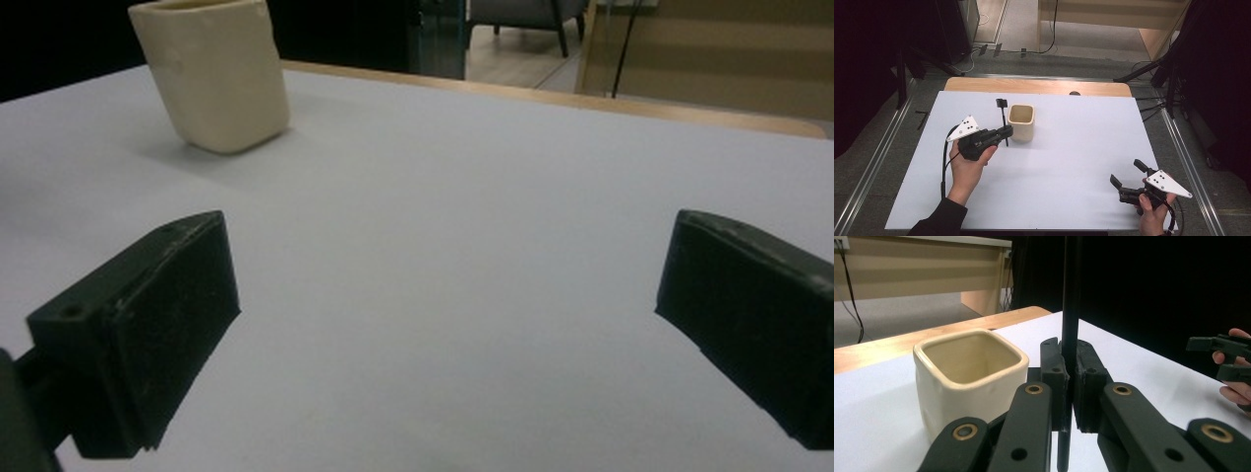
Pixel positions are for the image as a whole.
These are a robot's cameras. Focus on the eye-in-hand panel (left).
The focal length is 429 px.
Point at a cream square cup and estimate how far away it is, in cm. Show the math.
Location: (215, 69)
Endpoints: (158, 86), (279, 57)
Apparent size = sqrt((279 - 158)**2 + (86 - 57)**2) = 124 px
True size ~ 9.5 cm
Distance from the camera = focal length * true size / apparent size = 429 * 9.5 / 124 = 32.9 cm
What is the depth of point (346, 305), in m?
0.209
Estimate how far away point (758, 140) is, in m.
0.326
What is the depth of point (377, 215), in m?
0.272
